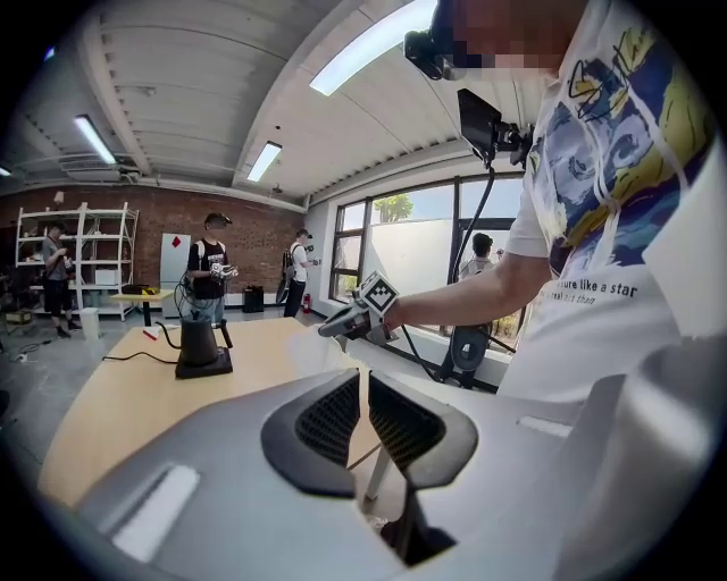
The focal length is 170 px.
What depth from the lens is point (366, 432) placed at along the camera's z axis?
1.119 feet

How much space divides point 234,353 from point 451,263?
2344 mm

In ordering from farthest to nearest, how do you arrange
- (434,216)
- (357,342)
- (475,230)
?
1. (357,342)
2. (434,216)
3. (475,230)

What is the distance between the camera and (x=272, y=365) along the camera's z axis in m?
0.57

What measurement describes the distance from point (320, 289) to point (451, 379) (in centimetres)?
305.4

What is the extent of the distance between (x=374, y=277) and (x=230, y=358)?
604 millimetres

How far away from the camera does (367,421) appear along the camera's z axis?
1.238ft

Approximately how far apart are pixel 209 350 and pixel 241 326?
461 millimetres

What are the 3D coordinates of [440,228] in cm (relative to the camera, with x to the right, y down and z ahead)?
(108.5, -84.3, 222.7)

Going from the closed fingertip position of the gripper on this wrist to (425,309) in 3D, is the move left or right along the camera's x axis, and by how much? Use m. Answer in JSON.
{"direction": "right", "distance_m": 0.129}

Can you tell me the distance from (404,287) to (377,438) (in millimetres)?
2426

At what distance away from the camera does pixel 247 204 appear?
10.293 feet

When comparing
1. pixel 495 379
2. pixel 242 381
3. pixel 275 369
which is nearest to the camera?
pixel 242 381

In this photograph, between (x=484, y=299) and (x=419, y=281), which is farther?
(x=419, y=281)

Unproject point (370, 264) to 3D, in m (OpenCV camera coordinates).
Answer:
(0.145, -0.433, 3.141)

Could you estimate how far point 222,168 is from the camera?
6.843ft

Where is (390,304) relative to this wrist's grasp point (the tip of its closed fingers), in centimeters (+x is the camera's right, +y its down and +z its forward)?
(4.8, -2.0, 23.9)

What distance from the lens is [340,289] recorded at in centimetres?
382.0

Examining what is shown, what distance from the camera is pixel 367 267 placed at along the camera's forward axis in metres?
3.19

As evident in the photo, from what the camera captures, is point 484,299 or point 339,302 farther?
point 339,302

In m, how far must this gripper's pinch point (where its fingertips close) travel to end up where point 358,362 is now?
0.62

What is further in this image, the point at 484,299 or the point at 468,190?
the point at 468,190

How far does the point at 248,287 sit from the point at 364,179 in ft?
10.37

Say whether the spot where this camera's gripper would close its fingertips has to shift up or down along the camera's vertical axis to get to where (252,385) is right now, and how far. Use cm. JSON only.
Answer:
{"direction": "down", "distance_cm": 24.9}

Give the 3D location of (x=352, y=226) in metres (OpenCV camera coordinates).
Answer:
(-0.217, -1.307, 3.487)

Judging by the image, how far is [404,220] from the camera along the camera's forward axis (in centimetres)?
262.8

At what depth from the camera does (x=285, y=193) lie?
372.2 centimetres
